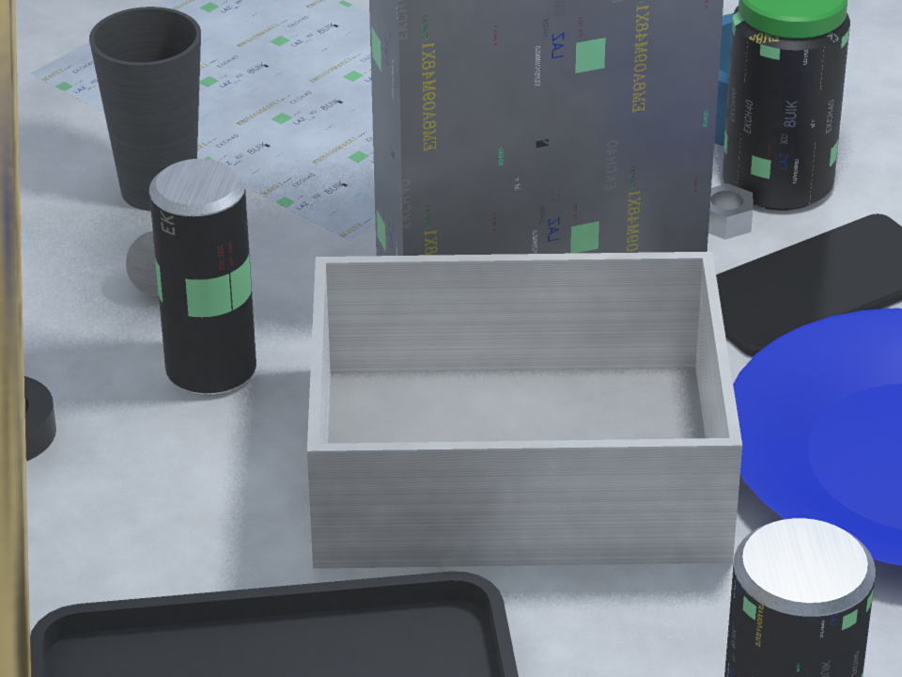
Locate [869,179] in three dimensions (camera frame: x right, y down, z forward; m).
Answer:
(0.268, -0.102, 1.710)

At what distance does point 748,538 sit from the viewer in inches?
49.60

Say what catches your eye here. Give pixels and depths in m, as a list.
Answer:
- nut [730, 212]: 1.652 m
- phone [812, 282]: 1.609 m

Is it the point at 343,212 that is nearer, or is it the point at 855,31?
the point at 343,212

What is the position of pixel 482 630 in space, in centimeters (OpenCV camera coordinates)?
(1.6, 15.1, 138.1)

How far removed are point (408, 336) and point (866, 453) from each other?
0.882ft

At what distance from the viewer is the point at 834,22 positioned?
160.5 centimetres

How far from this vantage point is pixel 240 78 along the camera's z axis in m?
1.81

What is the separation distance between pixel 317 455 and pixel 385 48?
0.821 feet

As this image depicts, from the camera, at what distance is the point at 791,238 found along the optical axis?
5.443ft

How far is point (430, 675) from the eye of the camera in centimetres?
135.5

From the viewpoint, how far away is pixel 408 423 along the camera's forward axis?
1.51m

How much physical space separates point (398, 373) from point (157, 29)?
0.29m

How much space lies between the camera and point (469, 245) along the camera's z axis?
5.098ft

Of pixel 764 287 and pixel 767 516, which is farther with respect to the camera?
pixel 764 287

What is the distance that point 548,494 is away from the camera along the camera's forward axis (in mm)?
1393

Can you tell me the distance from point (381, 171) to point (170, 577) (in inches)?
11.19

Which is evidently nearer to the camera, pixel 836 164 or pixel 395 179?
pixel 395 179
